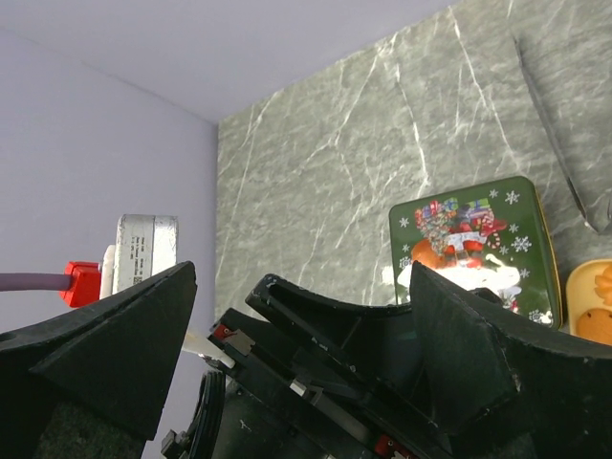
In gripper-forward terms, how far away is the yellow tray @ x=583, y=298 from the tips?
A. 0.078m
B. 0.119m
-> B. 0.119m
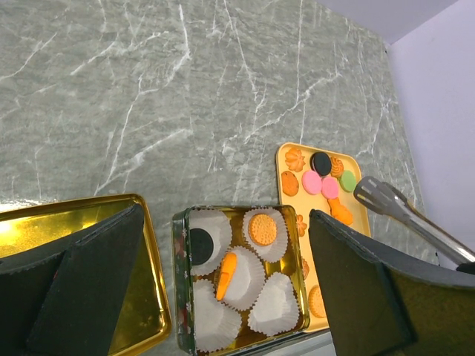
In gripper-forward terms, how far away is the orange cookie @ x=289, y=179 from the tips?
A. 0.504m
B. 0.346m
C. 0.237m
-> C. 0.237m
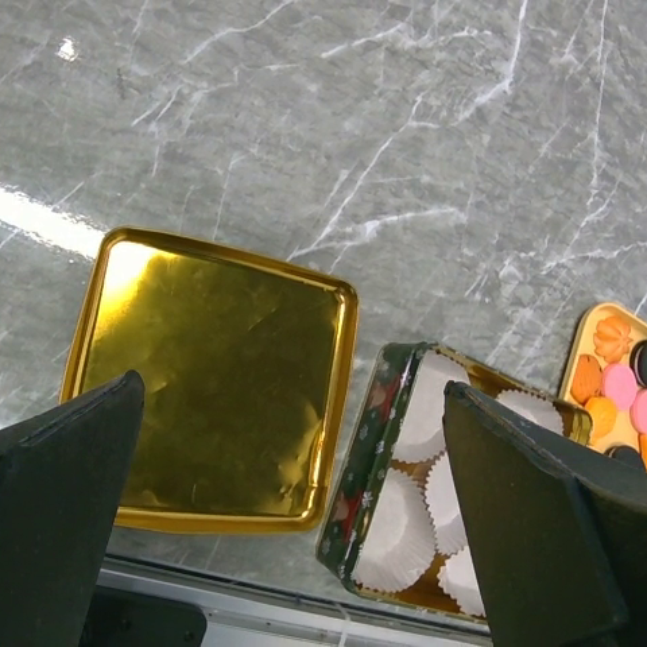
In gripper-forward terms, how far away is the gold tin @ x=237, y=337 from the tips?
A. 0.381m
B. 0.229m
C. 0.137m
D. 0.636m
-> C. 0.137m
